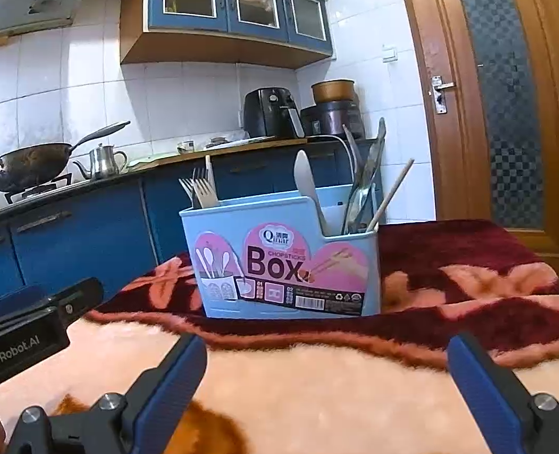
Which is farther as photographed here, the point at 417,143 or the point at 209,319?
the point at 417,143

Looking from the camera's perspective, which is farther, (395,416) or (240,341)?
(240,341)

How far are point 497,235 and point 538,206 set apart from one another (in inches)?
41.22

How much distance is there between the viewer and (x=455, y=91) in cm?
118.3

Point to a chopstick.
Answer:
[389, 197]

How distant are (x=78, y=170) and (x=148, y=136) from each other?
352 mm

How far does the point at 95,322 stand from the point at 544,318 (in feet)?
1.596

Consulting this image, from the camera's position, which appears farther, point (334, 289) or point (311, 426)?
point (334, 289)

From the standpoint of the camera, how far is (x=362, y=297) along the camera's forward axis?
27.2 centimetres

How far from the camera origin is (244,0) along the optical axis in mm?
1209

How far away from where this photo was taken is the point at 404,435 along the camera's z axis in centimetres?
13.3

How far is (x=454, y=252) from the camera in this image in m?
0.370

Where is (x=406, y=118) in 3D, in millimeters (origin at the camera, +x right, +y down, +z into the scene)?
(626, -562, 1475)

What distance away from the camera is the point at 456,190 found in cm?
130.2

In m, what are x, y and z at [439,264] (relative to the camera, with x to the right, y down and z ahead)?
(0.187, 0.043, 0.344)

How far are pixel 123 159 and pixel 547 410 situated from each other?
1365mm

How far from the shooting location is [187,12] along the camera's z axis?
3.395 feet

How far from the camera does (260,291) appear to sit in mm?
298
